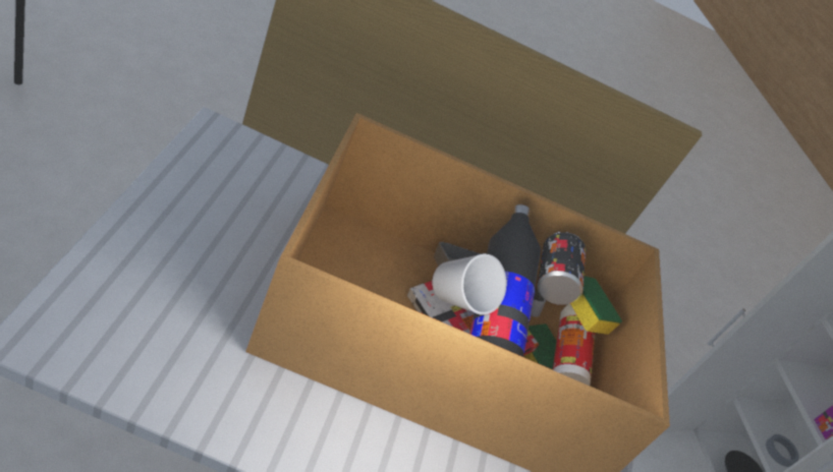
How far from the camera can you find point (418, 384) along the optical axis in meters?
1.151

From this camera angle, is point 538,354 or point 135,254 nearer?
point 135,254

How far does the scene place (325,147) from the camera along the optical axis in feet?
6.560

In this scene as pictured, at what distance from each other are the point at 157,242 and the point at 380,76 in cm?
76.5

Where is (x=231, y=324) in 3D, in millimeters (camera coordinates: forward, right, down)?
(1215, -293, 141)

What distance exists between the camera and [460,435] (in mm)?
1206

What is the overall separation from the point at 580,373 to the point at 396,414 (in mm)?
324

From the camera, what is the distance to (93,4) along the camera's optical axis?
3047mm

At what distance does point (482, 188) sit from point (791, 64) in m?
4.194

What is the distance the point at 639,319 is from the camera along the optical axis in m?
1.325

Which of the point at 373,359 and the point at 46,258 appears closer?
the point at 373,359

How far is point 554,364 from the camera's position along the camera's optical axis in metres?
1.332

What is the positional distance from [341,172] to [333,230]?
0.360 feet

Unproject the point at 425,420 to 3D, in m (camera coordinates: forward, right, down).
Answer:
(1.201, 0.015, 0.288)

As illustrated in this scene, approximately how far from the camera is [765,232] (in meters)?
3.746

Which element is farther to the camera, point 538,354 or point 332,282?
point 538,354

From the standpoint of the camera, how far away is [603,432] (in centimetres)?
113.2
